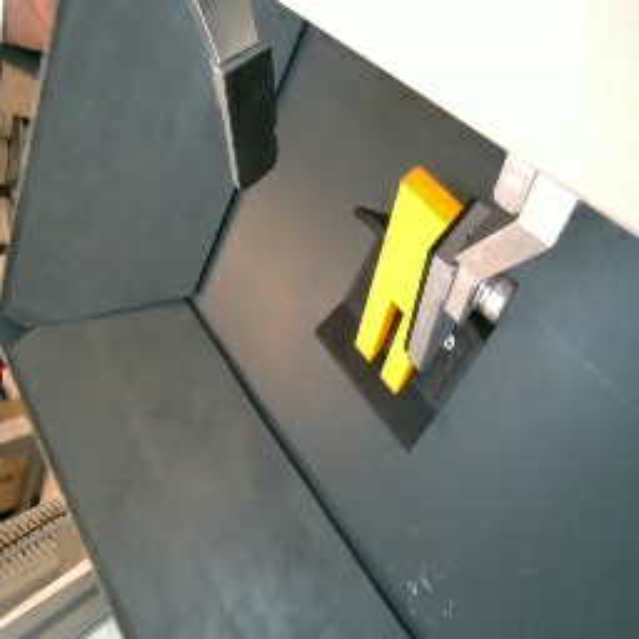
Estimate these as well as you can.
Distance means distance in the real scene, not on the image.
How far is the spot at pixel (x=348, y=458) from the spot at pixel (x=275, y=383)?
10.6 cm

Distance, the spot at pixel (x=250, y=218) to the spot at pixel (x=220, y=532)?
26.3 cm

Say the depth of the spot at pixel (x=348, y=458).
40.9 cm

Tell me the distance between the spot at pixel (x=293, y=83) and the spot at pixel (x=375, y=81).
9.5 cm

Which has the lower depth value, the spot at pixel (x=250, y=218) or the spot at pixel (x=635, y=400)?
the spot at pixel (x=635, y=400)

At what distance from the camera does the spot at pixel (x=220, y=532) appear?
41.0 cm

